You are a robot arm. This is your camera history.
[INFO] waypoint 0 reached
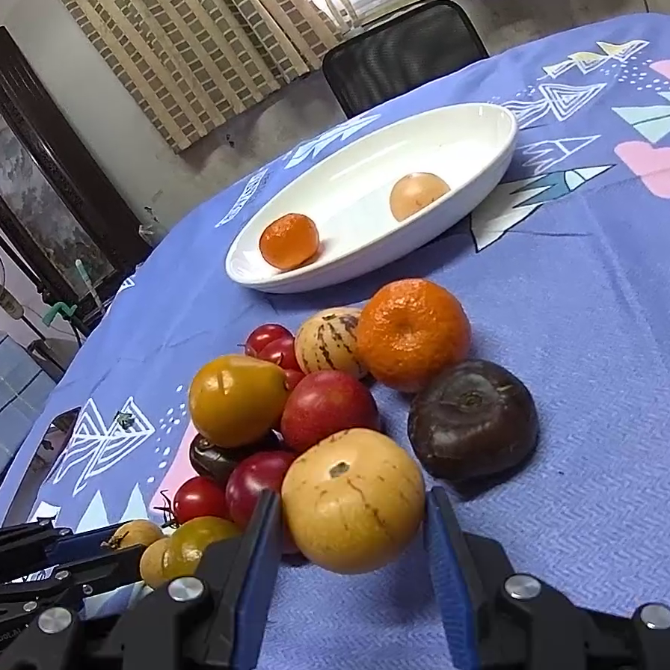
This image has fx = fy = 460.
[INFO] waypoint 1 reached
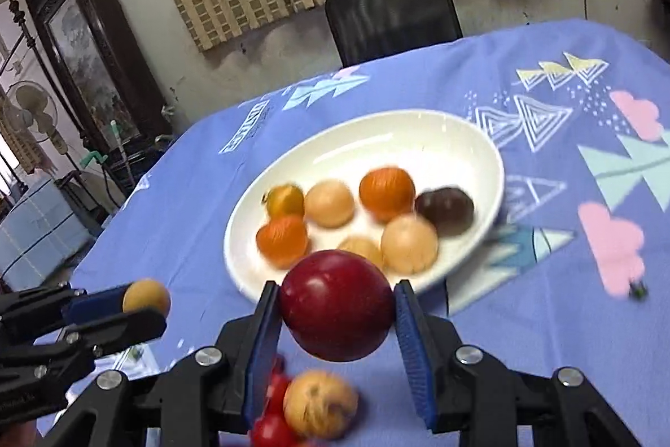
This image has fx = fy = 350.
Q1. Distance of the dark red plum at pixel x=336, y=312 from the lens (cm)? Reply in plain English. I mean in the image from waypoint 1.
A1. Maybe 10.2cm.

